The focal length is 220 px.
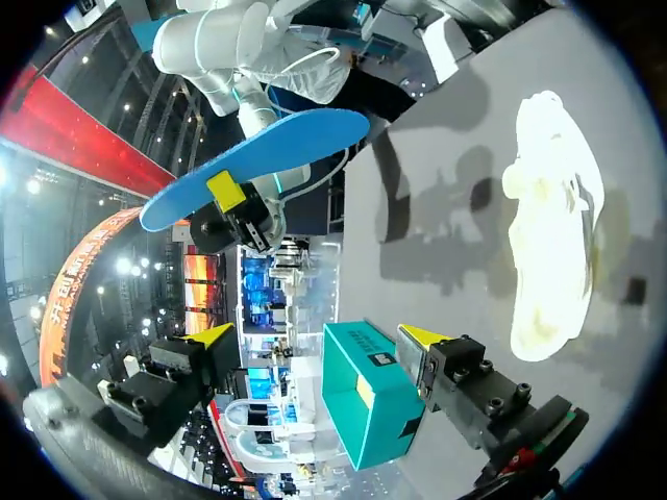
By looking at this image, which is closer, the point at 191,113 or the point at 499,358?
the point at 499,358

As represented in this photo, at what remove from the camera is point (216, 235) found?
0.256 meters

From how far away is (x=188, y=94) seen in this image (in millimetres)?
4694

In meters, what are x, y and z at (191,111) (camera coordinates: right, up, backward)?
(-4.531, 4.631, -5.412)

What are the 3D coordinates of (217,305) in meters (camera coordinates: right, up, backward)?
(-3.512, -1.885, -6.456)

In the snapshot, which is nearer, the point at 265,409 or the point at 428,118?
the point at 428,118

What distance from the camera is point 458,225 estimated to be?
0.338m

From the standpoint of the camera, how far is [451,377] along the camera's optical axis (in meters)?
0.058

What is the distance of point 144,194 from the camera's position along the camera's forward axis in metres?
3.795

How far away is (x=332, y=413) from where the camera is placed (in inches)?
22.21

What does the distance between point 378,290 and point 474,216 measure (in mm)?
380

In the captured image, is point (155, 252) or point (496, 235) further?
point (155, 252)

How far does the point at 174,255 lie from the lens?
5.967 m

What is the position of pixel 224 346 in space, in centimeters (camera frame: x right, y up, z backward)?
(-4.7, -4.7, -9.0)

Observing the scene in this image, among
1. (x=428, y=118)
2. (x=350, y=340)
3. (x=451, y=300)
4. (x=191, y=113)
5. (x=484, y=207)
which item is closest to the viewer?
(x=484, y=207)

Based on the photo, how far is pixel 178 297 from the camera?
6.027 metres

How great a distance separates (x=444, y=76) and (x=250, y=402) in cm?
759.3

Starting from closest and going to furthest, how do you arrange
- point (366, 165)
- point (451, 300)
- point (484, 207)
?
point (484, 207), point (451, 300), point (366, 165)

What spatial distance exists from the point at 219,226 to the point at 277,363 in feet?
23.065

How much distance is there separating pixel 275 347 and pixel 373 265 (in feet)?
22.834

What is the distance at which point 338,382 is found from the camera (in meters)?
0.681

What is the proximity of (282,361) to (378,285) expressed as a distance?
6684 mm

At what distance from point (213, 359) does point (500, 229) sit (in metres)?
0.357
